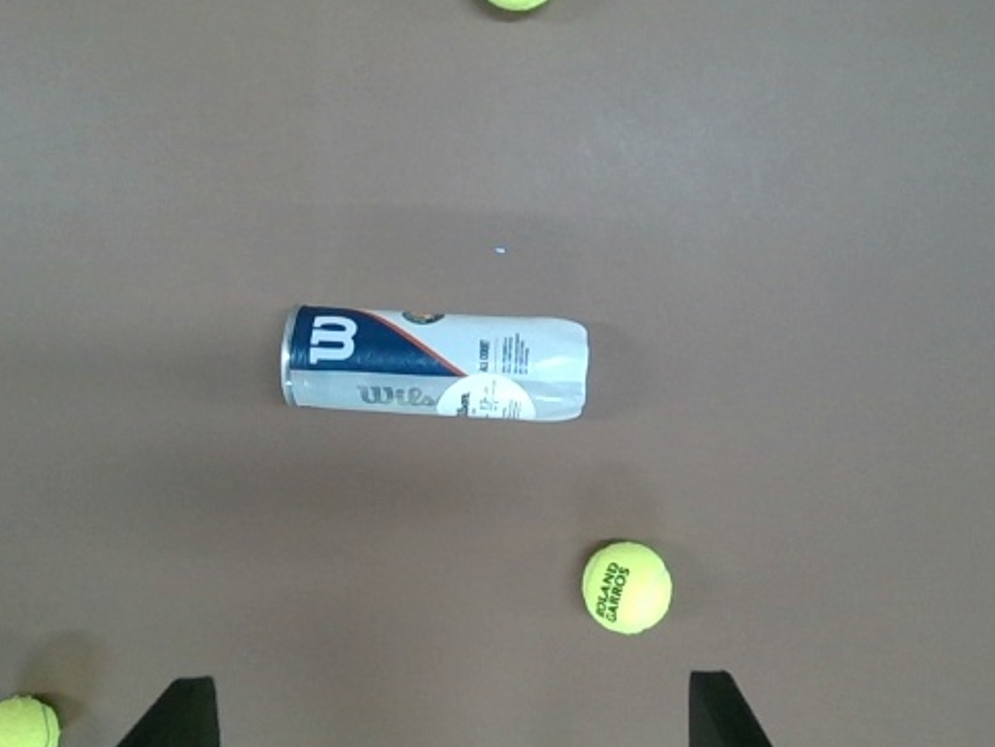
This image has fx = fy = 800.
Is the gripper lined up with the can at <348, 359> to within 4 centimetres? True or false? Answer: false
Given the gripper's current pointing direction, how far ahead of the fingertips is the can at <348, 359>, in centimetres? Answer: 39.0
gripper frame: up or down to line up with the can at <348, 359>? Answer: up
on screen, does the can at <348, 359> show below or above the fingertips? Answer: above
